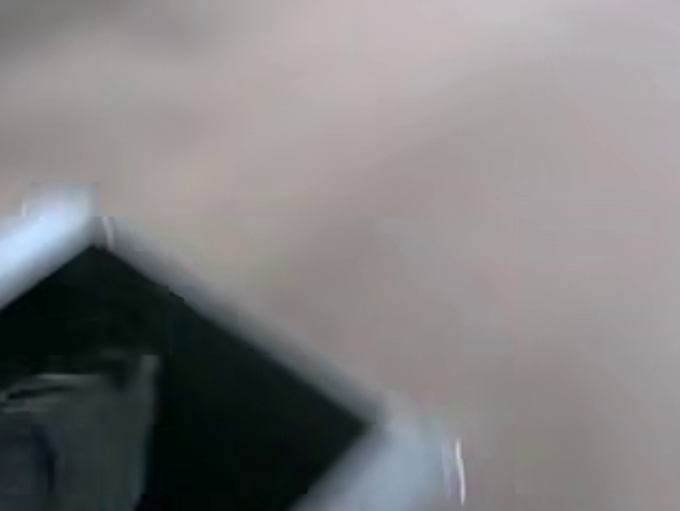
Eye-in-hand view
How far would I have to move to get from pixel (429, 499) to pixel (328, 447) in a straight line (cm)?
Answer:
Approximately 2.2 cm.
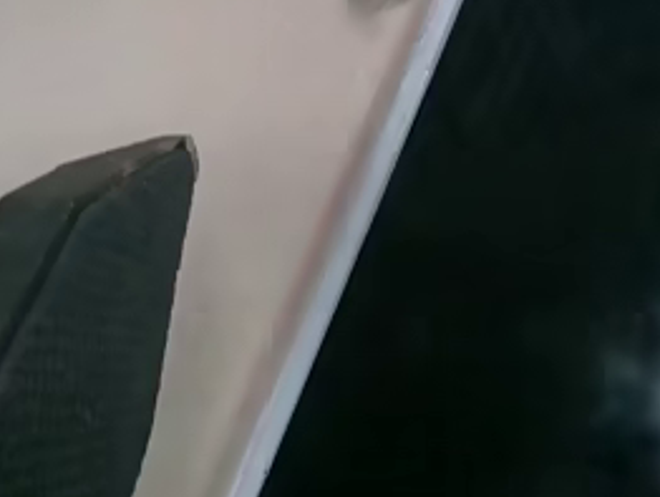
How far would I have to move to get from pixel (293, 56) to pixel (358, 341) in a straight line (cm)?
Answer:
Approximately 3.3 cm.
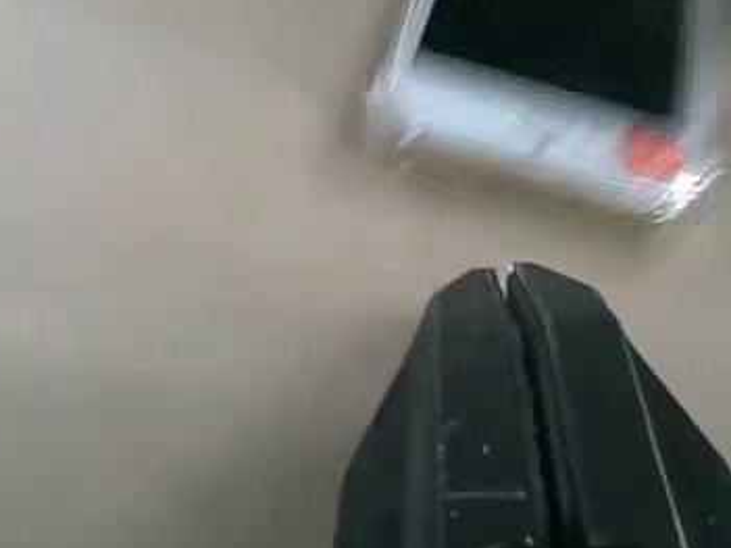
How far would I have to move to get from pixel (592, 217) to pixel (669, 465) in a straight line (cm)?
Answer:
Approximately 6.6 cm.
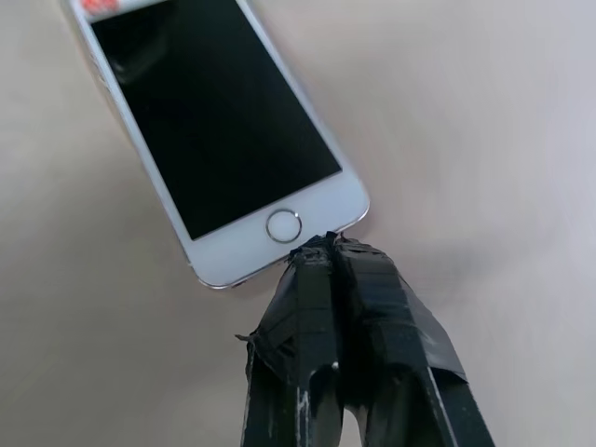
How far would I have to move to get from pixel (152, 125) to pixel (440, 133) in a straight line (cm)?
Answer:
Approximately 10.7 cm.
